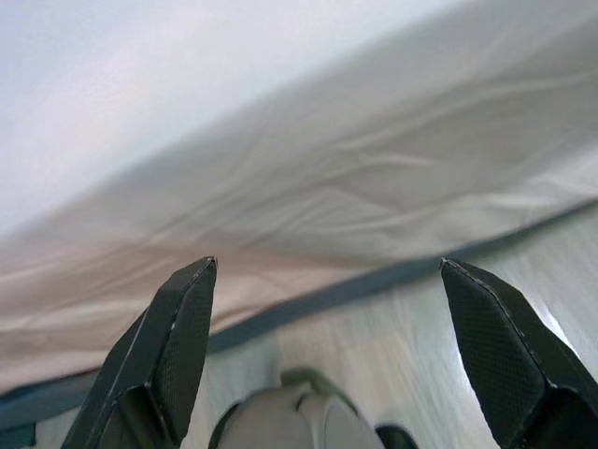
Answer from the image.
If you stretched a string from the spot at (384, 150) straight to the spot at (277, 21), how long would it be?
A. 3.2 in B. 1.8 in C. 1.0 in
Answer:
A.
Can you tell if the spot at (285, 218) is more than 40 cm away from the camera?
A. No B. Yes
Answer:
A.
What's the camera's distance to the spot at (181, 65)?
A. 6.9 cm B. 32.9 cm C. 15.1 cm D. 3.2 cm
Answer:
C.
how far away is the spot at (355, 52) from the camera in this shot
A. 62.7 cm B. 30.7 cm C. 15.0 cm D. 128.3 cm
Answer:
C.
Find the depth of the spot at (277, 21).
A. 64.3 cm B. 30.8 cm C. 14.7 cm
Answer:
C.
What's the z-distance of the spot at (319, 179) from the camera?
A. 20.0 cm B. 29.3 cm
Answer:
A.
